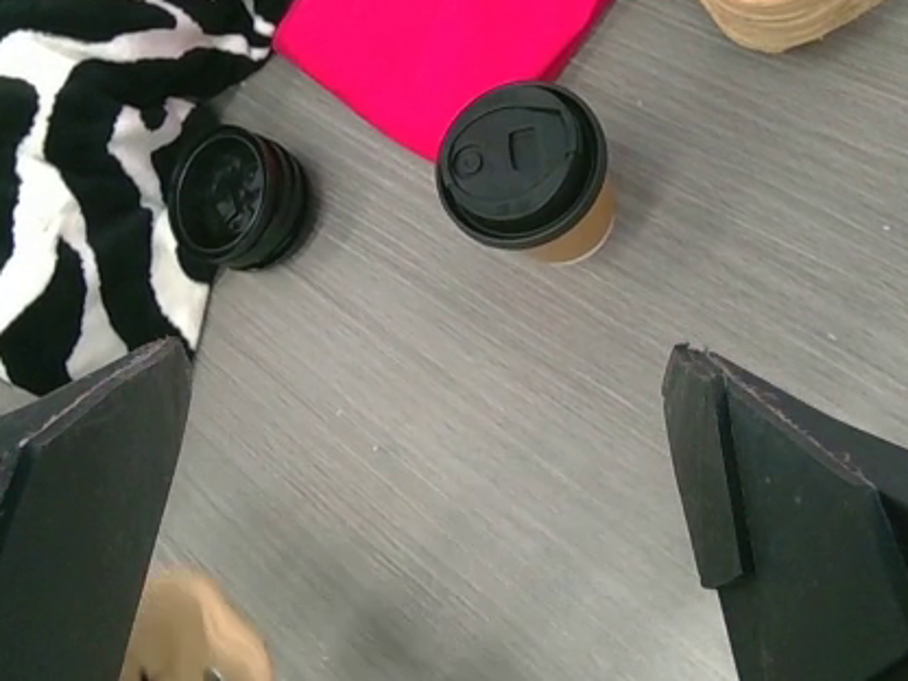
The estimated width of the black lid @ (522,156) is 86 millimetres.
